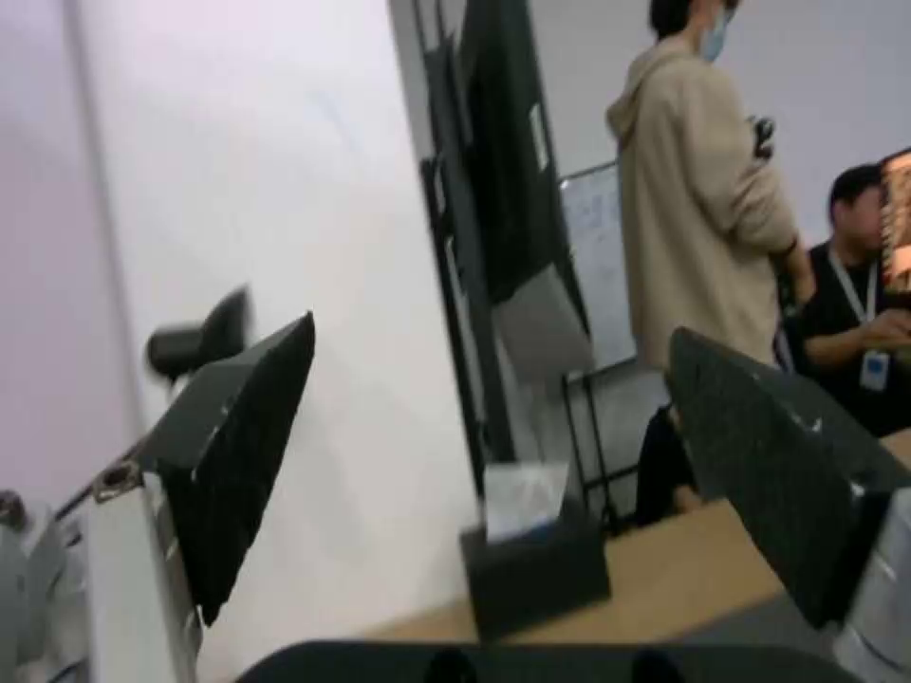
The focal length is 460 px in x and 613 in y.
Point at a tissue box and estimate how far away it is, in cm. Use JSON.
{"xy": [529, 580], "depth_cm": 62.3}
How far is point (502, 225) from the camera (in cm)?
92.4
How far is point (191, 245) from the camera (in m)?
0.803
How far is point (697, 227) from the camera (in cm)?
122.5
